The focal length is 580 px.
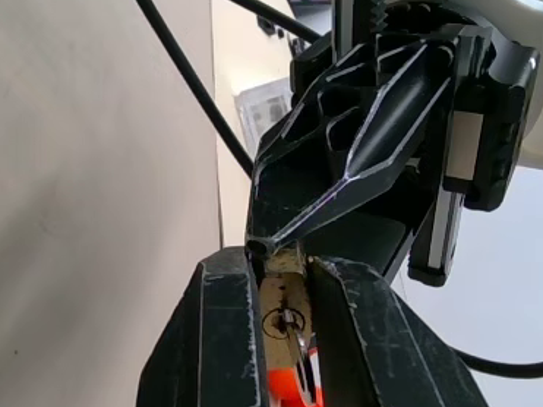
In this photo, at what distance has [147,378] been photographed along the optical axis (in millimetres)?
65

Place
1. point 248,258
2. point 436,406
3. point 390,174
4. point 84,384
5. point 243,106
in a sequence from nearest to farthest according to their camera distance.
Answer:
point 436,406 → point 248,258 → point 390,174 → point 84,384 → point 243,106

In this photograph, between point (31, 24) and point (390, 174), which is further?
point (31, 24)

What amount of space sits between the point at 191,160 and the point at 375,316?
0.313 metres

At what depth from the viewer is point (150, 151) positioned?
32.2 cm

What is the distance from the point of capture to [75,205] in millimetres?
241

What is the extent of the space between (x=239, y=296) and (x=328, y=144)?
4.3 cm

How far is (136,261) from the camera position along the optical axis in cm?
28.0

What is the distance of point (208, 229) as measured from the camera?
381mm

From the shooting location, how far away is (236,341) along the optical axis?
69 mm

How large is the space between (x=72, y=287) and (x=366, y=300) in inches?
6.90

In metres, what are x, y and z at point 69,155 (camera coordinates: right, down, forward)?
(-0.087, -0.021, 0.245)

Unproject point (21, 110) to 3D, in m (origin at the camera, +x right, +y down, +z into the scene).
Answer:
(-0.098, -0.036, 0.221)

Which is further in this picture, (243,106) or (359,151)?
(243,106)

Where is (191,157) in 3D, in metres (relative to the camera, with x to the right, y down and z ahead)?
(-0.053, -0.030, 0.379)

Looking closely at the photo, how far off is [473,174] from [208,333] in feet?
0.329

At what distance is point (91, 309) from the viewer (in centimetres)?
23.5

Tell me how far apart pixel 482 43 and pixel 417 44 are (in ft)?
0.060

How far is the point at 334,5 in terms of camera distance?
136 mm

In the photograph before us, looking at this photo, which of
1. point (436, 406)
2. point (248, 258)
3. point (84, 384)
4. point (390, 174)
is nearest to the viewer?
point (436, 406)

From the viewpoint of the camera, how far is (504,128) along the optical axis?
0.143 meters

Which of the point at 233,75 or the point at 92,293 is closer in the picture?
the point at 92,293

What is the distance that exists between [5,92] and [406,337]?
7.62 inches
